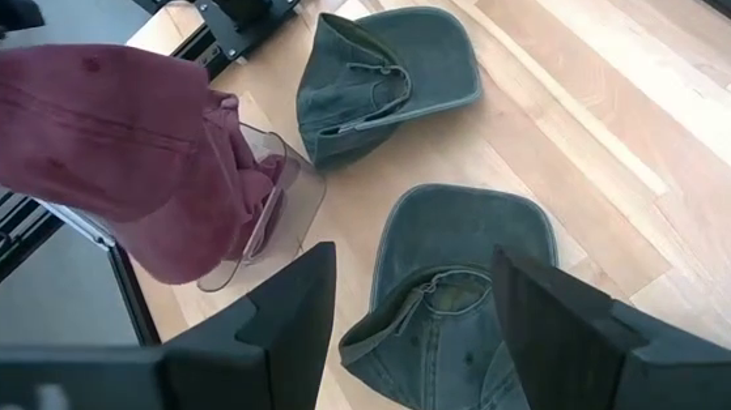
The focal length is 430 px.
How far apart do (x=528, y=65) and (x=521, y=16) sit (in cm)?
6.4

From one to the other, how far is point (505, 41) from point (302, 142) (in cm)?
26.5

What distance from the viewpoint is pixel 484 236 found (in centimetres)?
41.2

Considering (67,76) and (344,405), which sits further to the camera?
(344,405)

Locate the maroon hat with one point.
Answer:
(130, 159)

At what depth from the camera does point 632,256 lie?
1.241 feet

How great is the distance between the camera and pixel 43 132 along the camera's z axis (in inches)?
9.53

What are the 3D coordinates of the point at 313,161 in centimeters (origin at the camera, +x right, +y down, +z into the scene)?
(-6.0, -5.1, 48.9)

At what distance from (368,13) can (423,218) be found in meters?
0.301

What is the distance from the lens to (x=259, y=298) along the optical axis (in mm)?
74

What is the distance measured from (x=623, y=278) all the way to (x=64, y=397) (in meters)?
0.433

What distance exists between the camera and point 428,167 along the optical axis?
470mm

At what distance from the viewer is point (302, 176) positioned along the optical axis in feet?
1.535

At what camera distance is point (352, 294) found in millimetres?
472

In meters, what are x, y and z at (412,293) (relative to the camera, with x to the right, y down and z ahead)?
(0.046, 0.086, 0.411)

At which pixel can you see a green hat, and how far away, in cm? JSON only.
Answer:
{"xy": [454, 289], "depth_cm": 40.2}

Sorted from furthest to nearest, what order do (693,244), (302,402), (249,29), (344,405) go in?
(249,29) > (344,405) > (693,244) > (302,402)

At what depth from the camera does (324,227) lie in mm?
503

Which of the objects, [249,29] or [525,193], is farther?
[249,29]
